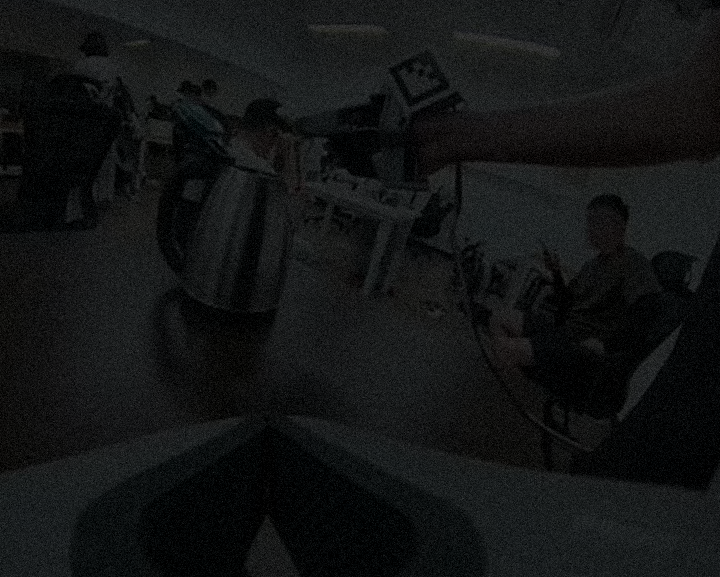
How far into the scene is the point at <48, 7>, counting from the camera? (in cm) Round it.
~194 cm
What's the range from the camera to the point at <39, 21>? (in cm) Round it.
~212 cm
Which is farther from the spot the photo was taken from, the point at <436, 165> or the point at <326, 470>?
the point at <436, 165>
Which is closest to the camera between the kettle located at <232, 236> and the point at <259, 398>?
the point at <259, 398>
